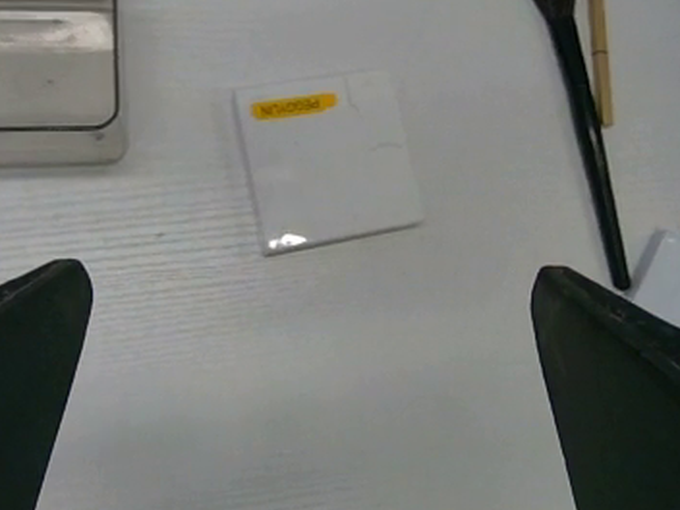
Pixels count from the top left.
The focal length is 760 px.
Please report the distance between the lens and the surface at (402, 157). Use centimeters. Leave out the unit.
34.9

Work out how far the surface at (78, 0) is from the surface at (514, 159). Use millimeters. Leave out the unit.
219

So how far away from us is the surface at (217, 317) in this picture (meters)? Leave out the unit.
0.334

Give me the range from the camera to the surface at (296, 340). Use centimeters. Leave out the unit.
34.0

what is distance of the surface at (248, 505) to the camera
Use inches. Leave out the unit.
12.9

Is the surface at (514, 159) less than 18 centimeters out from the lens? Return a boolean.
false

